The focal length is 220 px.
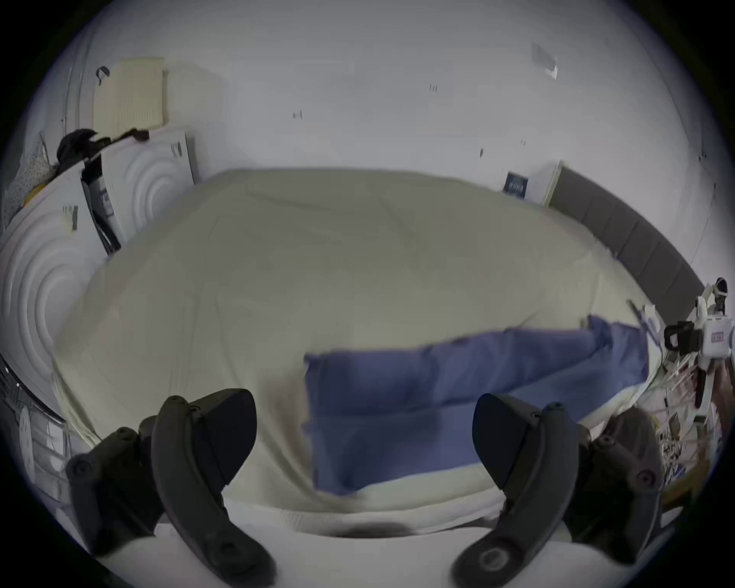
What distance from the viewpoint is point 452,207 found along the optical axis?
2.007ft

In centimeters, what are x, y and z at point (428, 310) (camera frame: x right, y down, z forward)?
(8.7, 2.3, 30.3)

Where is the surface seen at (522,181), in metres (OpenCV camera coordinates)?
(0.964, -0.699, 1.012)

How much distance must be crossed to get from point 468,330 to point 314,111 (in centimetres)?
111.4

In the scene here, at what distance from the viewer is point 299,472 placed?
0.149m

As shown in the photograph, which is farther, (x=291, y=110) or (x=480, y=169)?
(x=480, y=169)

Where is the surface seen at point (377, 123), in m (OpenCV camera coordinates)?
(0.050, -0.818, 0.839)

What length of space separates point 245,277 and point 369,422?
0.916ft

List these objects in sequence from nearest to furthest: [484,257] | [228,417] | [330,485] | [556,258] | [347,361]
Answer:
[228,417], [330,485], [347,361], [484,257], [556,258]

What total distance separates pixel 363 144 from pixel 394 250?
32.95 inches

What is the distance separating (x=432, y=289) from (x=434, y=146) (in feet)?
3.218

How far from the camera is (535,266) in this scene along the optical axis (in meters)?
0.437

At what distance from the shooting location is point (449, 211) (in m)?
0.579

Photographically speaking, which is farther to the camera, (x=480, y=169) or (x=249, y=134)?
(x=480, y=169)

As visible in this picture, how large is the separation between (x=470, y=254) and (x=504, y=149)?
103.6 centimetres

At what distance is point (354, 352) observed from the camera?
24.4cm

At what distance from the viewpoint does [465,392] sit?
8.41 inches

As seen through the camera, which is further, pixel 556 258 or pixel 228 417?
pixel 556 258

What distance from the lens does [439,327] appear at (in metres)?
0.284

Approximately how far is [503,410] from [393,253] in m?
0.342

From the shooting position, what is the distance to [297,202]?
0.525m

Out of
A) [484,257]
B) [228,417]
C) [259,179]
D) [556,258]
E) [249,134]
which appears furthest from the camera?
[249,134]

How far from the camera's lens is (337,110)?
30.85 inches
